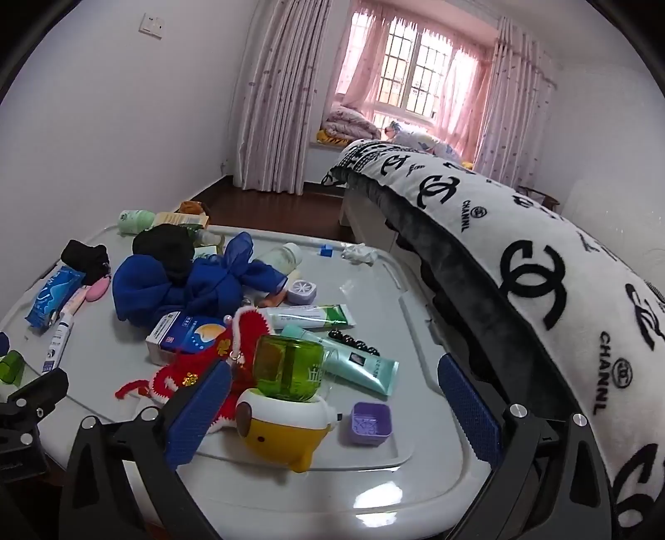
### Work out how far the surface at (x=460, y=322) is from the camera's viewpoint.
0.323 m

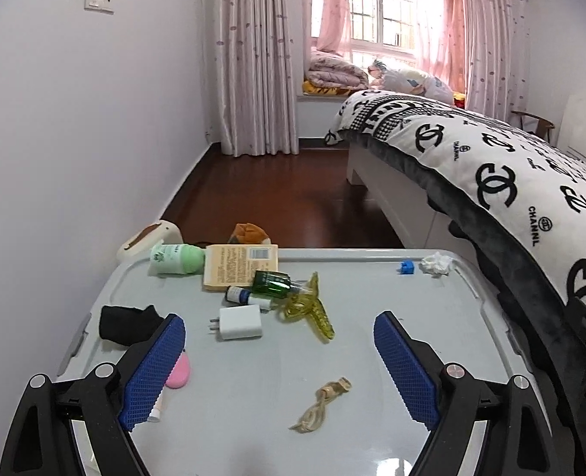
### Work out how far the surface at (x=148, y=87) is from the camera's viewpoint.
0.851 m

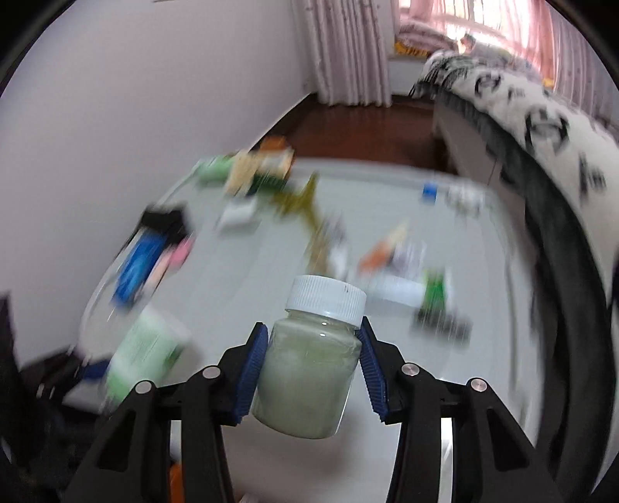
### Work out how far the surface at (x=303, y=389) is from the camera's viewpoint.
0.085 m

